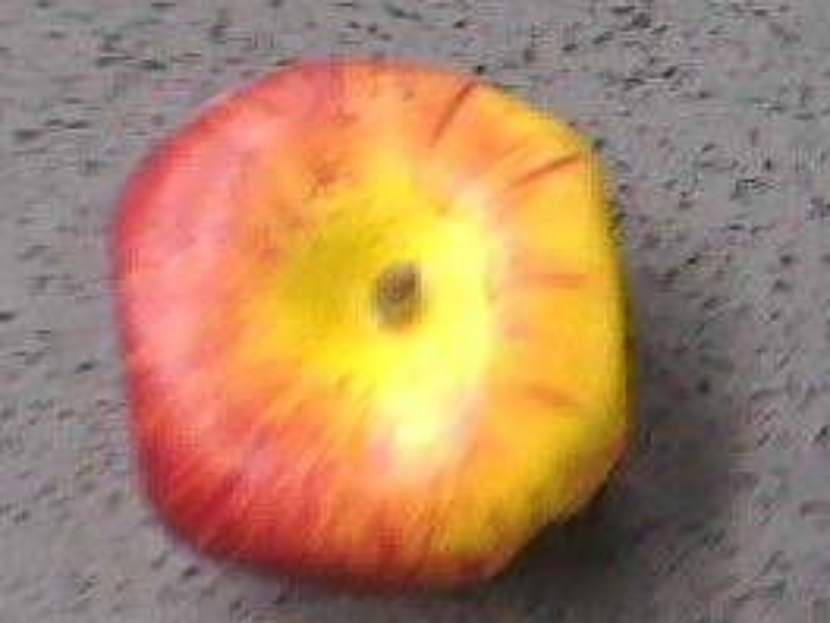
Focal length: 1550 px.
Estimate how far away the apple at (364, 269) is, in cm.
18.6
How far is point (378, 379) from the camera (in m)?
0.18
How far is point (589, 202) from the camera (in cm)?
18.4
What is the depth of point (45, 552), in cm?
23.9
